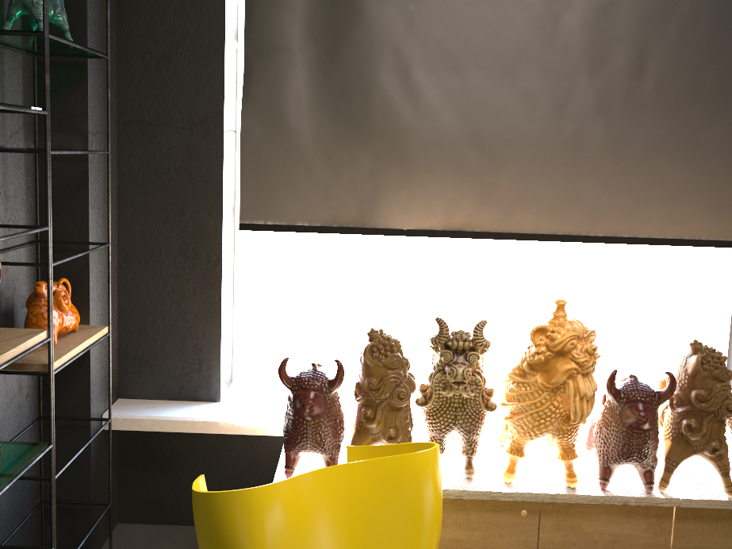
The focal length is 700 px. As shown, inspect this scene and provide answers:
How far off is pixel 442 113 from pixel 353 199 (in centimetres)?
50

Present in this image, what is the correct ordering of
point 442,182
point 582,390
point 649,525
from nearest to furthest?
point 582,390
point 649,525
point 442,182

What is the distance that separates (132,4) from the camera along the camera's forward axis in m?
2.73

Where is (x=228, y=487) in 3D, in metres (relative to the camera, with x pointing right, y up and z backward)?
(-0.59, -0.92, -3.08)

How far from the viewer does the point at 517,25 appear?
276 cm

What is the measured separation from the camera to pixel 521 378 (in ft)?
7.65

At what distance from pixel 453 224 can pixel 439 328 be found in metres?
0.71

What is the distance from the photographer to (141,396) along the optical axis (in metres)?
3.01

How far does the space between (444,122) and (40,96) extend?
5.03 ft

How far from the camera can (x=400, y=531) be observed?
1773 millimetres

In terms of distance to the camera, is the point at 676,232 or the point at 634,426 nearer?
the point at 634,426

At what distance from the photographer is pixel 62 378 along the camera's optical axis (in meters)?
2.69

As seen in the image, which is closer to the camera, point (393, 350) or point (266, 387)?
point (393, 350)

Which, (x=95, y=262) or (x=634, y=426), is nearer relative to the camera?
(x=634, y=426)

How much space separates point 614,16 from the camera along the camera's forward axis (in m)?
2.75

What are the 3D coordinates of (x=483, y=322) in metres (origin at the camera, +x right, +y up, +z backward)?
(0.38, -0.16, -2.31)

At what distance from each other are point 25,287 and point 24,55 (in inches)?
32.2

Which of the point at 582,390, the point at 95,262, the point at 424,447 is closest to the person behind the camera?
the point at 424,447

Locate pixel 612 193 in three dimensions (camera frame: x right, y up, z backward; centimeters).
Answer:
(101, 33, -287)

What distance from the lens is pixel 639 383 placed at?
2354 millimetres

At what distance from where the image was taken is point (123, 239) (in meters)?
2.90

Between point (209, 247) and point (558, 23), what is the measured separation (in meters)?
1.68

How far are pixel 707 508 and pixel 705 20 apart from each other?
1.84 metres
